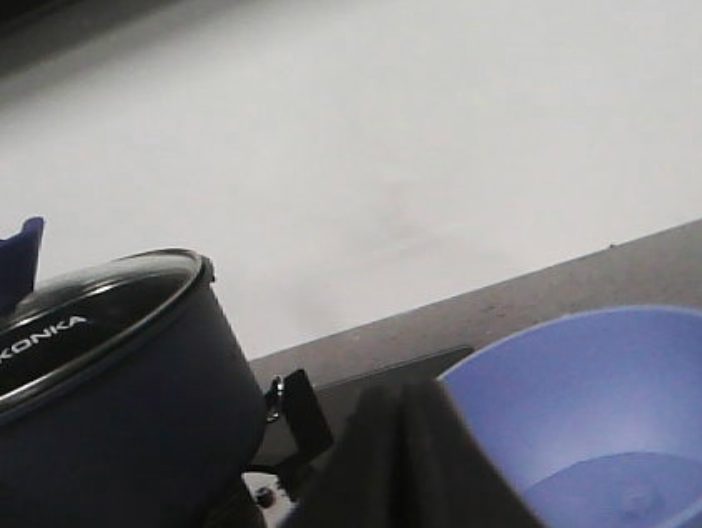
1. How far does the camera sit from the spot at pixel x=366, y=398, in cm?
11
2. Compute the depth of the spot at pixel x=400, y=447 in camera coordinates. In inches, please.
4
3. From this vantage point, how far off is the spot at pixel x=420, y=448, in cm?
9
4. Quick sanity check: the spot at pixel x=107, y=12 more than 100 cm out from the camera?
no
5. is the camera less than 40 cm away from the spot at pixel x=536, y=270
no
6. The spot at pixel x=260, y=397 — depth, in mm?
402
